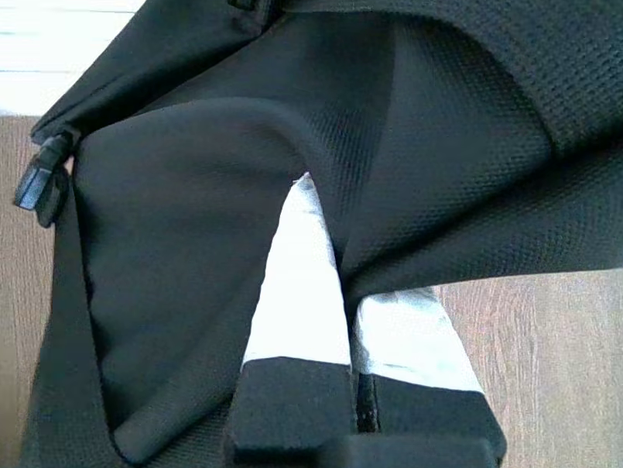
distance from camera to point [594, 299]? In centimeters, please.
Somewhere near 85.9 centimeters.
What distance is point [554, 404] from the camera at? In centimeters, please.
The depth is 82.6 centimeters.
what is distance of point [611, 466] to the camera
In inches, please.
The depth is 33.3 inches.
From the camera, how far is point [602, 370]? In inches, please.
Estimated at 33.6 inches.
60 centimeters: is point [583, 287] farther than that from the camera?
Yep.
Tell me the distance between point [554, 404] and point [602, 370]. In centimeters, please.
It comes to 10.8 centimeters.
